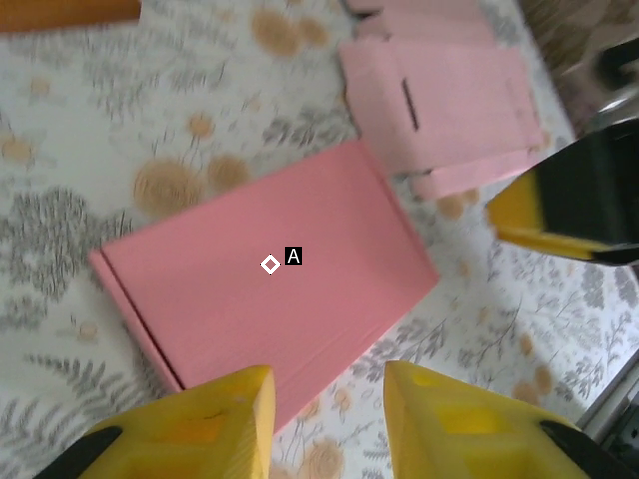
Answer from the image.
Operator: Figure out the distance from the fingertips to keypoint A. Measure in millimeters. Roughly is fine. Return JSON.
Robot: {"value_mm": 143}
